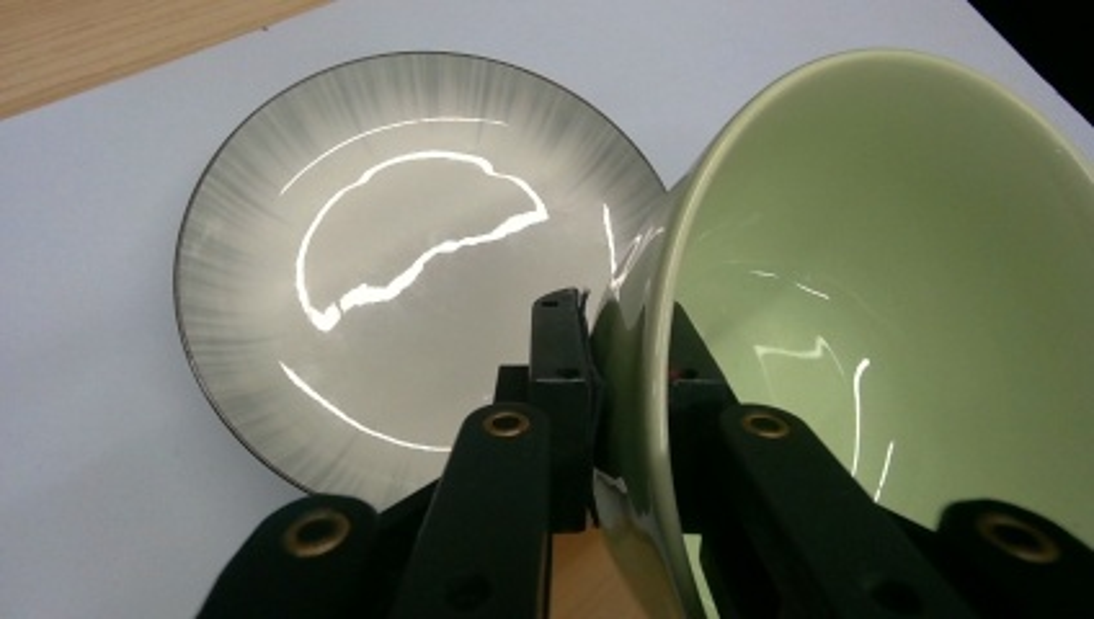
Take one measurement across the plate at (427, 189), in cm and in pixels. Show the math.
Actual span ≈ 17.7 cm
Edge pixels: (225, 422), (544, 78)
Span in pixels = sqrt((544 - 225)^2 + (422 - 78)^2) = 469 px
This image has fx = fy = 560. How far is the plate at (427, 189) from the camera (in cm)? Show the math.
Distance = focal length * actual span / span in pixels = 560 * 17.7 / 469 = 21.1 cm
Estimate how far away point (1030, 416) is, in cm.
13.7
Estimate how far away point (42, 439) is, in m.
0.18
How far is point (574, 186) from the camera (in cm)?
24.1
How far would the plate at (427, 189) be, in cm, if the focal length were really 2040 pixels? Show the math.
Distance = focal length * actual span / span in pixels = 2040 * 17.7 / 469 = 77.0 cm
